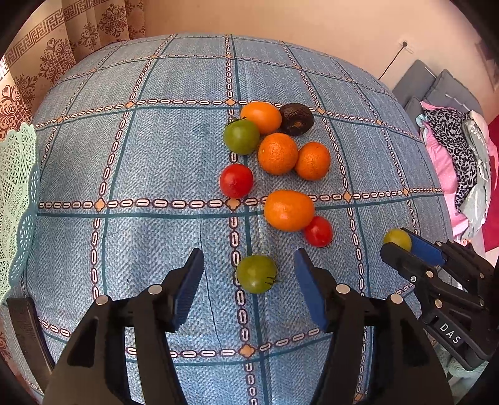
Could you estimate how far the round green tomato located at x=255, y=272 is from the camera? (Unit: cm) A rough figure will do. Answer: Approximately 13 cm
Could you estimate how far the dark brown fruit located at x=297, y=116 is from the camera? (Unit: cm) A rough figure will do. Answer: Approximately 18 cm
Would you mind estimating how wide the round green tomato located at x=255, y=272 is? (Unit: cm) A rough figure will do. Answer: Approximately 3 cm
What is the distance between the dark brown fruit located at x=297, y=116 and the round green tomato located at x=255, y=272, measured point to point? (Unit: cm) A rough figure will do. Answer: Approximately 16 cm
